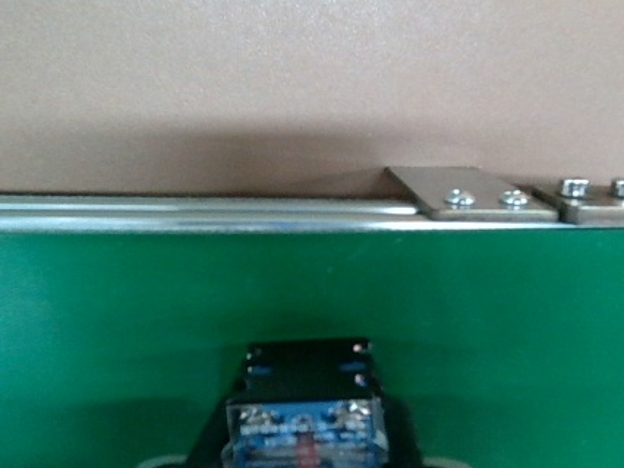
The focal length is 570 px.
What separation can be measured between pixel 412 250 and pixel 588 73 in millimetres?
111

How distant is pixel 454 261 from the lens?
5.53 inches

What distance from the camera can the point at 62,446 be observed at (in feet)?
0.501

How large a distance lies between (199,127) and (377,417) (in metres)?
0.121

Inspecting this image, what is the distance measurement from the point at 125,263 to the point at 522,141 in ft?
0.469

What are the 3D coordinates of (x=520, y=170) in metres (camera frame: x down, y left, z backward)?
(-0.024, -0.078, -0.205)

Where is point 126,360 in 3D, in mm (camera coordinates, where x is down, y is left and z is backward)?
(32, 46, -146)

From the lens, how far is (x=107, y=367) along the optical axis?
0.146 meters

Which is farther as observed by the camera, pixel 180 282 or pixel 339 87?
pixel 339 87

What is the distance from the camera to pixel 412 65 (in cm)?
19.4

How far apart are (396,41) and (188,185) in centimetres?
8.9

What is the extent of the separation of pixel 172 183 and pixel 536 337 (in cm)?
13.3

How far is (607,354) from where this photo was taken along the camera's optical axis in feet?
0.494

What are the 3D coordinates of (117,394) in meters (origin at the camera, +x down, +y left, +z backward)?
(0.041, 0.049, -0.148)

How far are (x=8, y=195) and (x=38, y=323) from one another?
8.4 cm

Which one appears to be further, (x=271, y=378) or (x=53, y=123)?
(x=53, y=123)

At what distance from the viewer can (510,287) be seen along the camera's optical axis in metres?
0.143

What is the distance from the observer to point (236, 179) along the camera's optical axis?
0.677 feet

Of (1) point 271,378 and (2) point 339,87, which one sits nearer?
(1) point 271,378

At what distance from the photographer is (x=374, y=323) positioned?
145 mm

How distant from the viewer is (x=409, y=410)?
150 mm
